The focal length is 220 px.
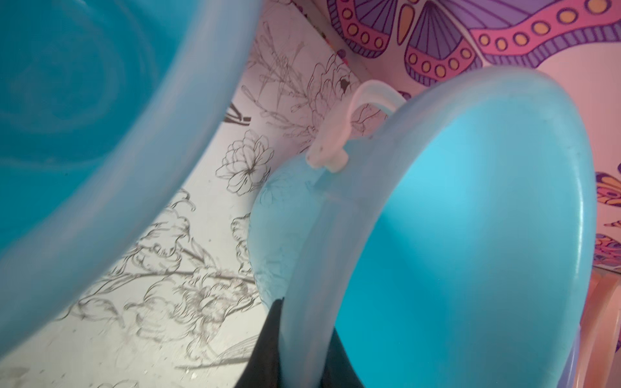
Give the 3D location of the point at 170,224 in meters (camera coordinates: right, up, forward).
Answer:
(-0.122, -0.030, 0.206)

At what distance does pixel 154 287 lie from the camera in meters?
0.206

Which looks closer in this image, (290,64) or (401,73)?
(290,64)

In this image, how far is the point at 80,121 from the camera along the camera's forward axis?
16.8 cm

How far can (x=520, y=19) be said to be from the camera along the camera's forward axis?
189 mm

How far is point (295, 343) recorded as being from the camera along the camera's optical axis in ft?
0.202

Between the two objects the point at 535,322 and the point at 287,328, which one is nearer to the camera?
the point at 287,328

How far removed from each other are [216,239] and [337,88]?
219mm

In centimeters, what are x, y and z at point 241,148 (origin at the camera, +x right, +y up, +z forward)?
(-6.1, 4.1, 22.7)

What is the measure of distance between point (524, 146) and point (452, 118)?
0.075 m

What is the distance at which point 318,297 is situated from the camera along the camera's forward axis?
0.060 meters

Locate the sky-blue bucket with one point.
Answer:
[470, 251]

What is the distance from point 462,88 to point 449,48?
9.18 inches

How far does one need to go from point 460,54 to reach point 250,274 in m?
0.326

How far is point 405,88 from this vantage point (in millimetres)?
310

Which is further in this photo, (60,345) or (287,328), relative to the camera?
(60,345)

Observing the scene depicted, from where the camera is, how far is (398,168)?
0.203 ft

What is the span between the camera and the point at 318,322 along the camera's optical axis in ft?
0.198
